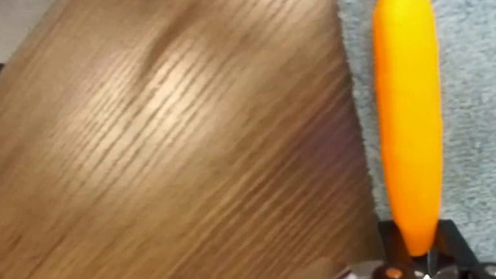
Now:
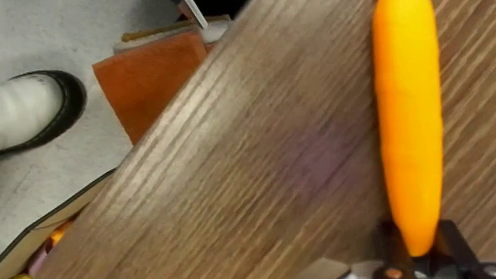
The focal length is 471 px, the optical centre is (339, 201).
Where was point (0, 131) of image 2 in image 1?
out of view
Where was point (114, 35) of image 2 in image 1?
hidden
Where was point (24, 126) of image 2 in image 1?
out of view
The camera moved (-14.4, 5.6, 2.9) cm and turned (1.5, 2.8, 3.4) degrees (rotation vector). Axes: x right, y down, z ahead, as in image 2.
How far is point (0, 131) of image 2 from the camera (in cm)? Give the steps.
In image 1: out of view, so can't triangulate
Depth ≈ 71.4 cm
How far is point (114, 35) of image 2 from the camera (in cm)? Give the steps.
In image 1: hidden, so can't triangulate
Depth ≈ 80.5 cm
